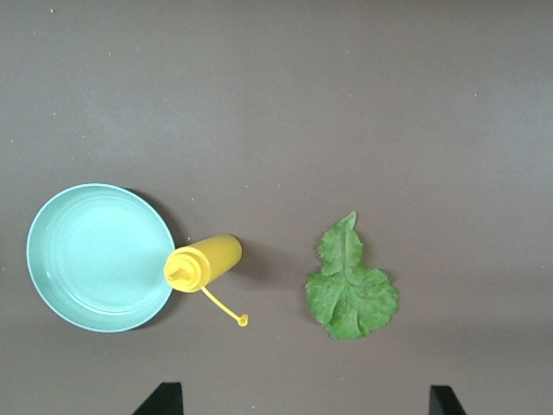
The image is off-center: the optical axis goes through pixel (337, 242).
Give the yellow squeeze bottle's location relative to the fingertip point as (x, y, z) in millimeters; axes follow the camera with x right, y down, z forward.

(-131, -37, 252)

Estimate the green lettuce leaf's position minus the fingertip point, component-wise along the camera axes x right, y down, z forward, in millimeters.

(31, 14, 397)

